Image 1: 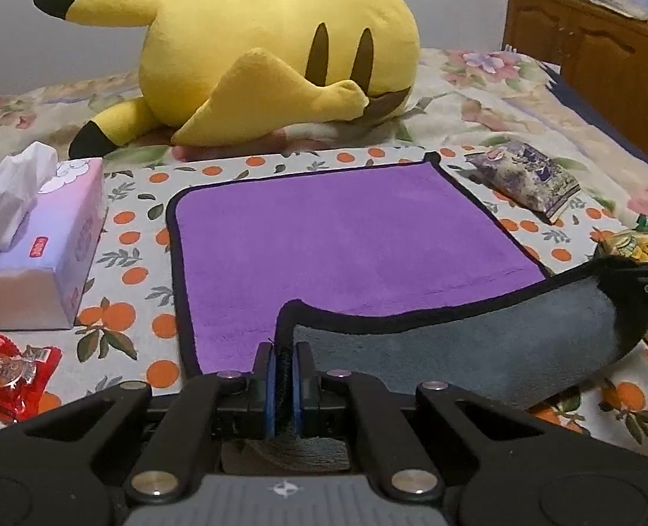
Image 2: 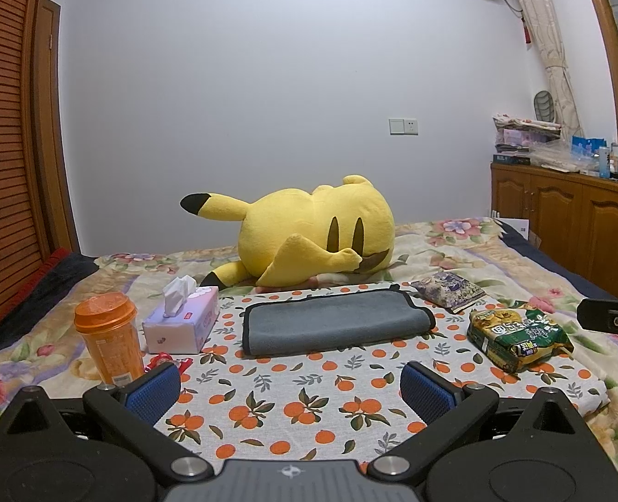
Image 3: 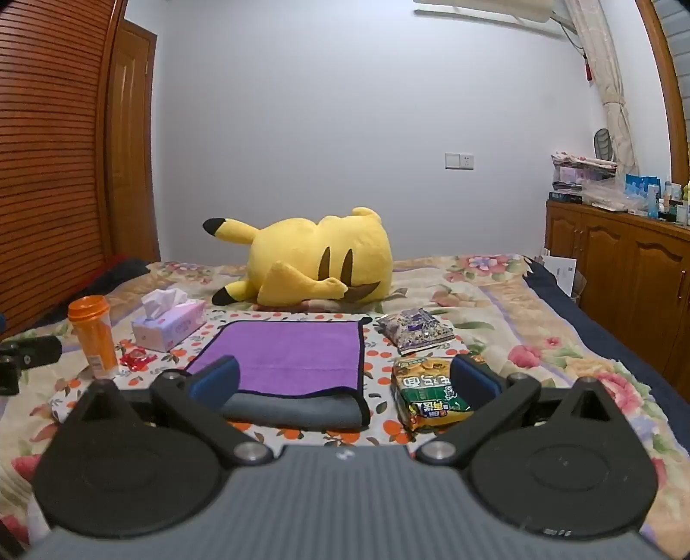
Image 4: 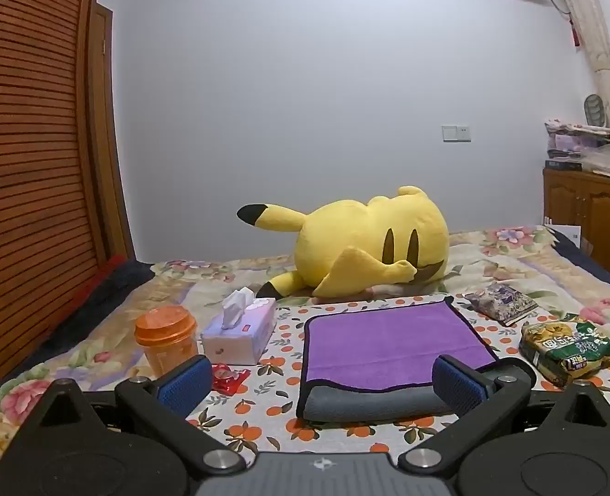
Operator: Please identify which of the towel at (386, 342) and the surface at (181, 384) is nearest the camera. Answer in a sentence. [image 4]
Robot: In the depth comparison of the towel at (386, 342) and the surface at (181, 384), the closer one is the surface at (181, 384).
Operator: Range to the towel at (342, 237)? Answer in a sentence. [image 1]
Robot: The estimated depth of the towel at (342, 237) from the camera is 14.2in.
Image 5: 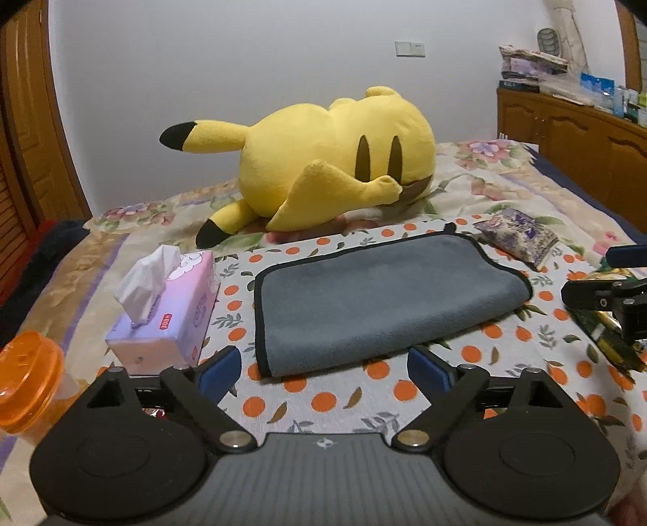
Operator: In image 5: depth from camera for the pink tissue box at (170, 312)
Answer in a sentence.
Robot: The distance from the camera to the pink tissue box at (170, 312) is 10.5in.
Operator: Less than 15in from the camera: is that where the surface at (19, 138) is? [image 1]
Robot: no
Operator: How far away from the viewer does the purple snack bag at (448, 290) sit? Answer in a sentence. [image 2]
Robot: The camera is separated from the purple snack bag at (448, 290) by 23.9in.
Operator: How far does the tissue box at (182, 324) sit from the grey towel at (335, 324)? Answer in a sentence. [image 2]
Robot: A string stretched from the grey towel at (335, 324) to the tissue box at (182, 324) would measure 9.3in.
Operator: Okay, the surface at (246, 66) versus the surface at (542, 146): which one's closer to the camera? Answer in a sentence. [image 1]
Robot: Of the two, the surface at (246, 66) and the surface at (542, 146), the one nearest the camera is the surface at (246, 66).
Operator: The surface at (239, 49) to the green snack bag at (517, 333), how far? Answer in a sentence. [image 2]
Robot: The surface at (239, 49) and the green snack bag at (517, 333) sit about 72.3in from each other.
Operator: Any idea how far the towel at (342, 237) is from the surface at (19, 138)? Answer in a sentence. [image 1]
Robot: The distance separating the towel at (342, 237) and the surface at (19, 138) is roughly 21.1in.
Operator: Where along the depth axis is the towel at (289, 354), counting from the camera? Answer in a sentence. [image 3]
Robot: The distance between the lens and the towel at (289, 354) is 21.2in.
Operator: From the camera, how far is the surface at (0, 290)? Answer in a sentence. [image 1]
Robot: The depth of the surface at (0, 290) is 9.0in.
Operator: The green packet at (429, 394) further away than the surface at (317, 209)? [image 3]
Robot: no
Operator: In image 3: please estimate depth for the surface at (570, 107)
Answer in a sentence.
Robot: In camera coordinates, the surface at (570, 107) has a depth of 57.3in.
